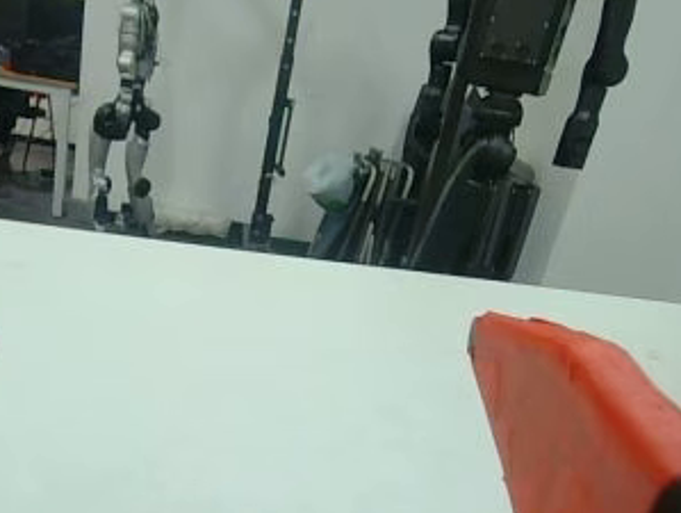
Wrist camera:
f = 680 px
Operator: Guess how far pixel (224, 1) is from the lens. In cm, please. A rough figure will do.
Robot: Approximately 356 cm
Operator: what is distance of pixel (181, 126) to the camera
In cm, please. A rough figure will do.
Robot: Approximately 367 cm
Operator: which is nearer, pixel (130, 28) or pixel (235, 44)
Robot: Pixel (130, 28)
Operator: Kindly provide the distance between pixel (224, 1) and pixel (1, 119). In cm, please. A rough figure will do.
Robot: Approximately 128 cm
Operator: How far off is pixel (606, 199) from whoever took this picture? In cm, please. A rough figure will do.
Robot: Approximately 327 cm
